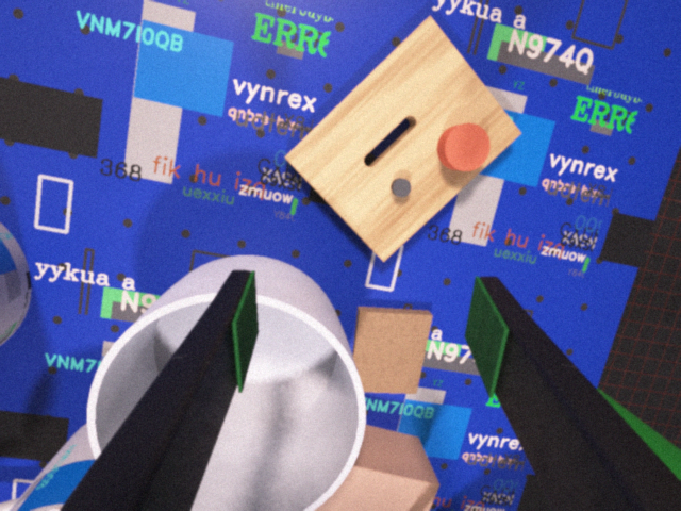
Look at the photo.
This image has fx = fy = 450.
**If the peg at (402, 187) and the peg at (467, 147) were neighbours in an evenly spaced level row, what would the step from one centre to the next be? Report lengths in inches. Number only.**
1.4

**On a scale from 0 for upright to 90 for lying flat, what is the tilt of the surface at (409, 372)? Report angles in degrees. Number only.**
81

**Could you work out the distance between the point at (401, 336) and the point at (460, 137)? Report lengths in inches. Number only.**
4.5

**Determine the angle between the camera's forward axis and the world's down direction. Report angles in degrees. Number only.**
14

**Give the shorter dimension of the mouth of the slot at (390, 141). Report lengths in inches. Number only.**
0.3

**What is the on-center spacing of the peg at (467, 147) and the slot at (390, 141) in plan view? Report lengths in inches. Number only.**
1.4

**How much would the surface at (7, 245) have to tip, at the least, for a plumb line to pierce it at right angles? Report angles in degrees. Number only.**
83

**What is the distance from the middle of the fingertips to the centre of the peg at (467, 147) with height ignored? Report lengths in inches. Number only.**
3.2

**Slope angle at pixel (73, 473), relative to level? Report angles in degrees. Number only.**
89

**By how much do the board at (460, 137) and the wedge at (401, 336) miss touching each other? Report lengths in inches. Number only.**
1.2

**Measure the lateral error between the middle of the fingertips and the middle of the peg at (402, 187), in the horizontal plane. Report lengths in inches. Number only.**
1.8

